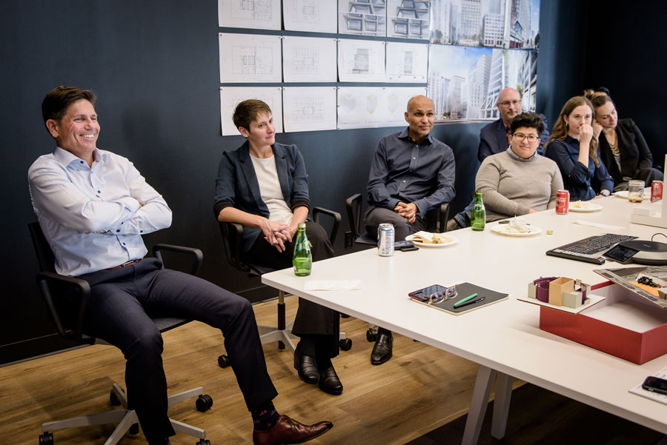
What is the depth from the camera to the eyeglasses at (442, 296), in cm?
182.8
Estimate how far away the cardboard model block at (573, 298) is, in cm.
154.4
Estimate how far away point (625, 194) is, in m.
3.817
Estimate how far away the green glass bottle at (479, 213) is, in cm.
279.7
